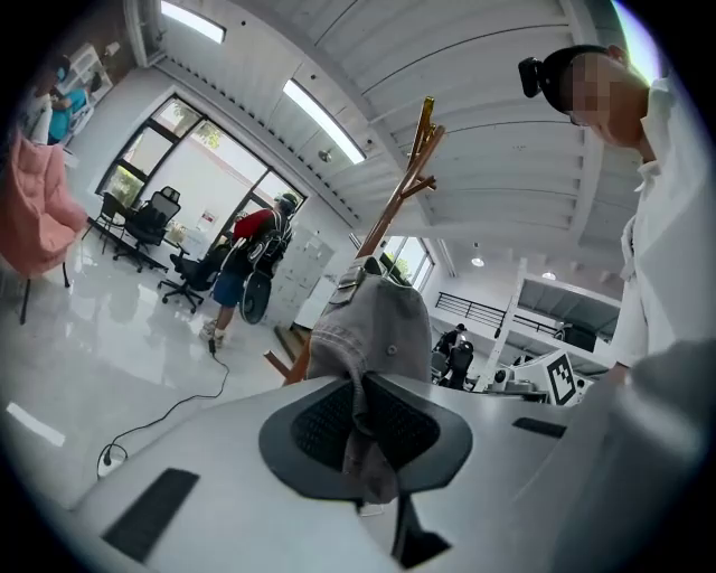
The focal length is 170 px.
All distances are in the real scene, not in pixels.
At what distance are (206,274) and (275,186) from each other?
2.360 metres

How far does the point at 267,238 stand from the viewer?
1.424m

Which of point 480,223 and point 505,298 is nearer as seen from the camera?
point 480,223

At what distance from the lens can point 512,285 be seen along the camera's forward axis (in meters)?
5.318

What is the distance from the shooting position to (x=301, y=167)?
9.113 feet

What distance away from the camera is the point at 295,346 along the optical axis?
8.292 feet

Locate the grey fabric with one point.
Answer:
(371, 336)

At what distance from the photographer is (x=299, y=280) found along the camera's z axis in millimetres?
2989

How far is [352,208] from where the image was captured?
11.762 feet

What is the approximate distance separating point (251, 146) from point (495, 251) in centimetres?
804.9

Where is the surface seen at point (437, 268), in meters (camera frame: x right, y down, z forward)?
(3.675, -0.962, 7.322)

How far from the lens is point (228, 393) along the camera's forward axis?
0.995 m

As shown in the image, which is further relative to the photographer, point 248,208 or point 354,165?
point 248,208

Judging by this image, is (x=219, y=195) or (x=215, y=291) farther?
(x=219, y=195)

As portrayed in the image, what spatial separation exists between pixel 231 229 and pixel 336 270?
2362mm

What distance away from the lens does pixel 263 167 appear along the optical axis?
2.668 meters

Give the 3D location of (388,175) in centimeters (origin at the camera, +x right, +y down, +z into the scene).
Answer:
(45.2, -167.8, 219.6)

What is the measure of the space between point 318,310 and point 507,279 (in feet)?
23.802
